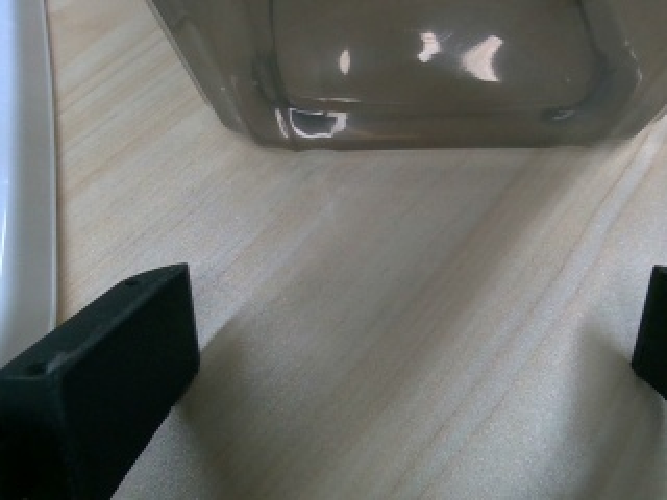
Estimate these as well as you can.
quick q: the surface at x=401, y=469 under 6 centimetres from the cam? No
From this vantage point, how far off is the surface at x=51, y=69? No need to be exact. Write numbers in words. Fourteen centimetres
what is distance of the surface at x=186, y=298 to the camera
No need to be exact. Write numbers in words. Eight centimetres
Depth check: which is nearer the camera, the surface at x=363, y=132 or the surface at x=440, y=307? The surface at x=440, y=307
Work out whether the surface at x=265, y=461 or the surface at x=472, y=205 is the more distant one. The surface at x=472, y=205
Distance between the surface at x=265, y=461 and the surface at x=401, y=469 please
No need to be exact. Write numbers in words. Three centimetres
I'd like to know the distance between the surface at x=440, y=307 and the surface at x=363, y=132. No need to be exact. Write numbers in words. Five centimetres
